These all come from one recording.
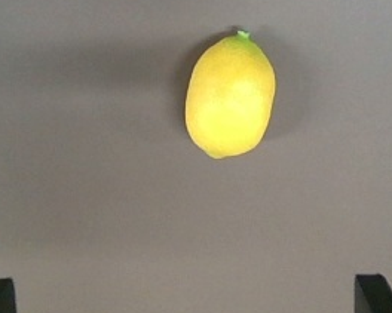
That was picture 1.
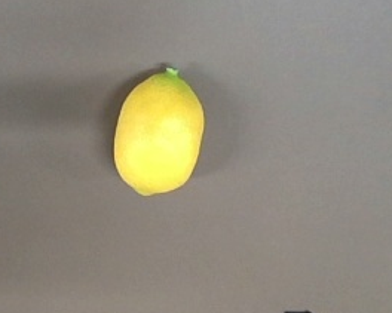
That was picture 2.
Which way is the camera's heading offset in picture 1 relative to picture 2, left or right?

left

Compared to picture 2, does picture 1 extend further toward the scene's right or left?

left

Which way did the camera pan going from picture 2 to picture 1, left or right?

left

